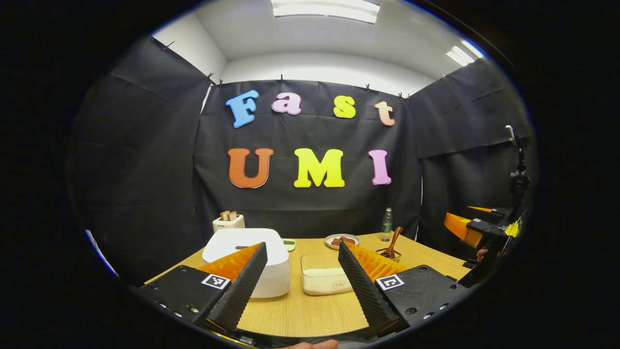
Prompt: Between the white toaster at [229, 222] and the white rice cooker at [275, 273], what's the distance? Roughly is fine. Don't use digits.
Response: forty-eight centimetres

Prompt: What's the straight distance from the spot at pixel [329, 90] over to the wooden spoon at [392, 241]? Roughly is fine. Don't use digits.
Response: one hundred twenty-five centimetres

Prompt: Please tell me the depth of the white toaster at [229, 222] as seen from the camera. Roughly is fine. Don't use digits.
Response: sixty-four centimetres

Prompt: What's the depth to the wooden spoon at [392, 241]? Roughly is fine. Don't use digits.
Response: forty-eight centimetres

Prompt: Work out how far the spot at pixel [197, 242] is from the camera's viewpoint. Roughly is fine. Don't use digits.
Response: seventy-six centimetres

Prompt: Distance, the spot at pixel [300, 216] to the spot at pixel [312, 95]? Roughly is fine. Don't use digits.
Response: one hundred three centimetres

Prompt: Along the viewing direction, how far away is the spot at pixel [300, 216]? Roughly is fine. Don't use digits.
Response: ninety-eight centimetres

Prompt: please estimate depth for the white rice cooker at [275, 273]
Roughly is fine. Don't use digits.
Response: twenty-eight centimetres

